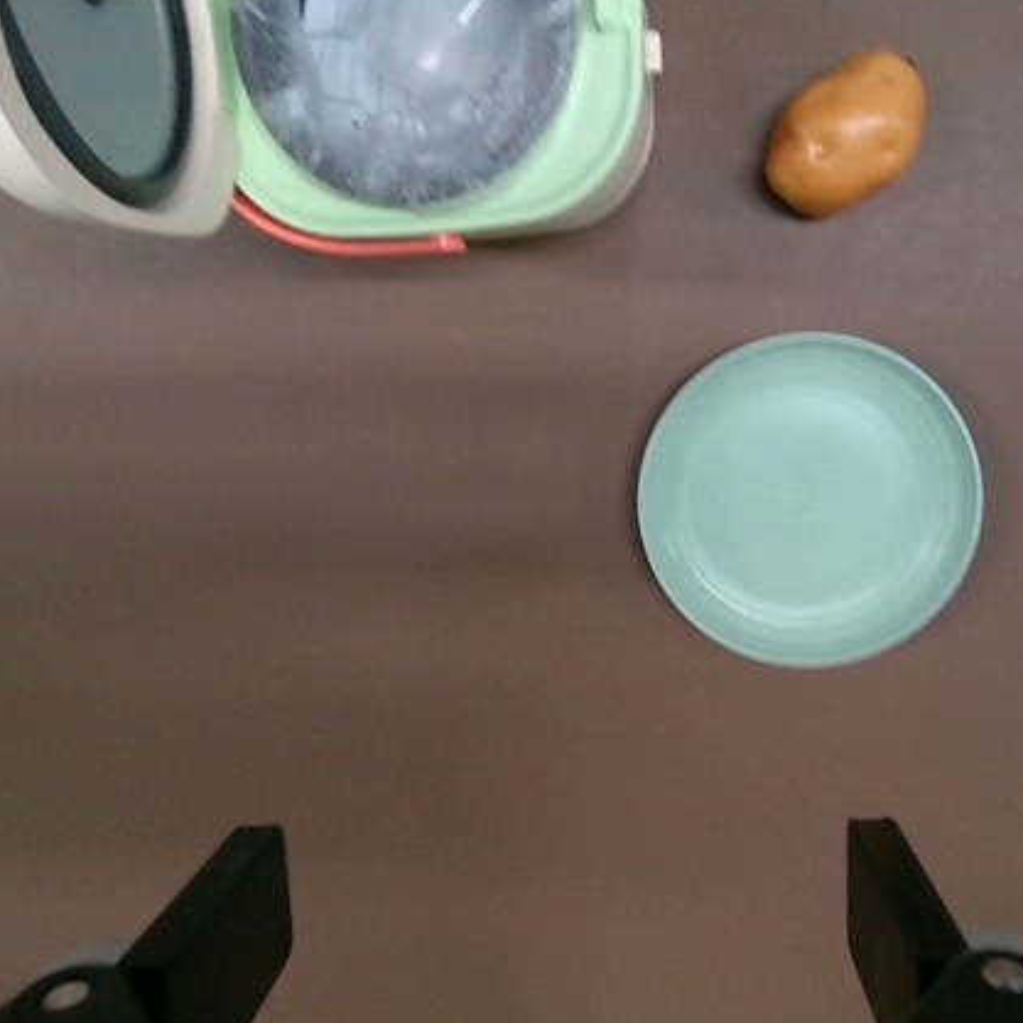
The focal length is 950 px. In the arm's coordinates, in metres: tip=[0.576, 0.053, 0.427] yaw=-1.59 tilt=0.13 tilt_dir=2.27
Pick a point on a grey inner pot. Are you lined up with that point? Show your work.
Grey inner pot: pixel (413, 30)
Spot straight below the gripper: (693, 425)
Error right in the image ≈ -0.097 m
Error up in the image ≈ 0.180 m
Image right, in the arm's axes = (cos(yaw), sin(yaw)) = (cos(-1.59), sin(-1.59)) = (-0.019, -1.000)
Image up, in the arm's axes = (-sin(yaw), cos(yaw)) = (1.000, -0.019)
Move = error right * image right + error up * image up = -0.097 * (-0.019, -1.000) + 0.180 * (1.000, -0.019) = (0.182, 0.094) m
Goal = tip + move = (0.576, 0.053) + (0.182, 0.094) = (0.758, 0.147) m
Distance to move = sqrt(0.182^2 + 0.094^2) = 0.205 m
Lined up (within 0.02 m)? 0.205 >= 0.02, so no
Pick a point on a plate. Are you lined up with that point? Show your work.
Plate: pixel (810, 499)
Spot straight below the gripper: (693, 425)
Error right in the image ≈ 0.070 m
Error up in the image ≈ -0.046 m
Image right, in the arm's axes = (cos(yaw), sin(yaw)) = (cos(-1.59), sin(-1.59)) = (-0.019, -1.000)
Image up, in the arm's axes = (-sin(yaw), cos(yaw)) = (1.000, -0.019)
Move = error right * image right + error up * image up = 0.070 * (-0.019, -1.000) + (-0.046) * (1.000, -0.019) = (-0.047, -0.069) m
Goal = tip + move = (0.576, 0.053) + (-0.047, -0.069) = (0.529, -0.016) m
Distance to move = sqrt((-0.047)^2 + (-0.069)^2) = 0.083 m
Lined up (within 0.02 m)? 0.083 >= 0.02, so no
